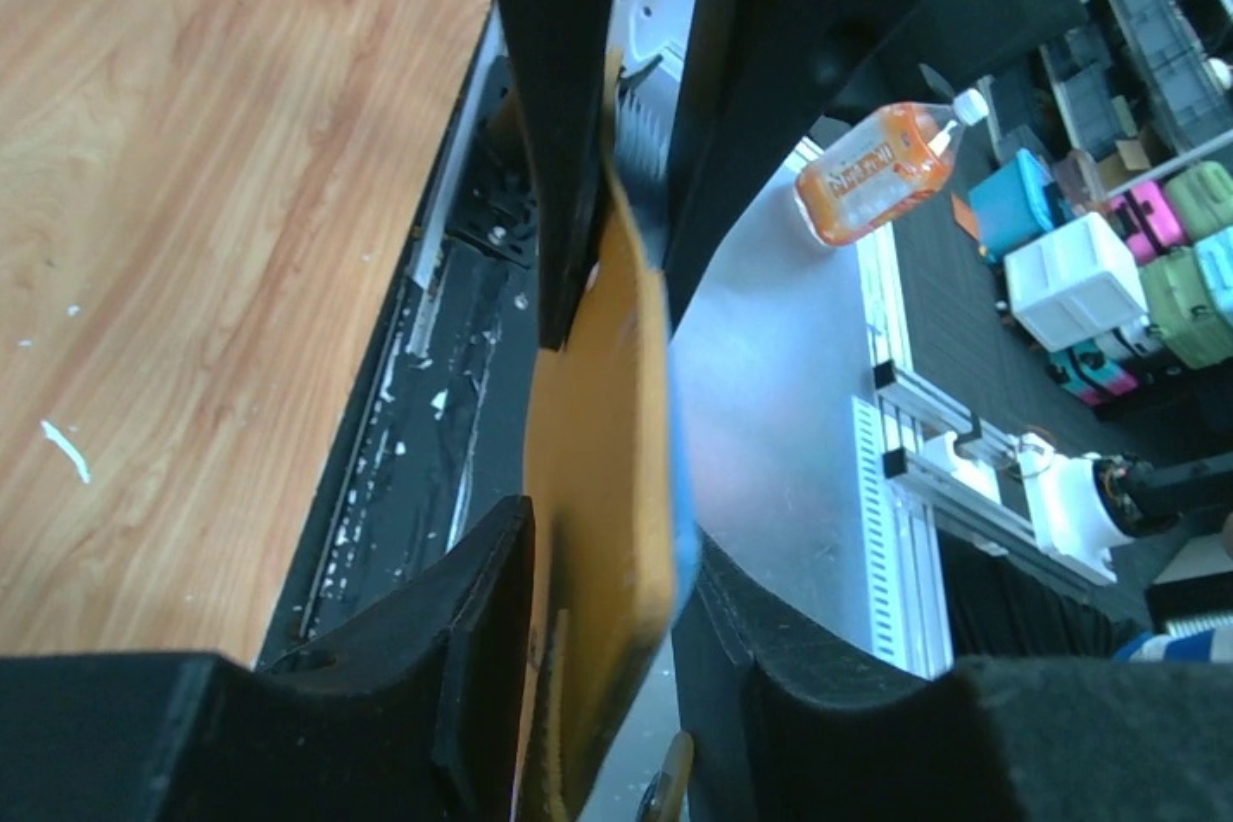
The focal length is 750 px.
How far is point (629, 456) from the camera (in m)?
0.10
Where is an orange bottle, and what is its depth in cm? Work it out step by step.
Pixel: (883, 170)
Edges: (867, 118), (921, 200)
Apparent span = √((921 − 867)² + (200 − 118)²) = 98 px
True span ≈ 10.2 cm
Depth = focal length × true span ÷ apparent span = 750 × 10.2 ÷ 98 = 78.1 cm
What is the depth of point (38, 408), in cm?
33.3
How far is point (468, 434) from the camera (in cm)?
46.7
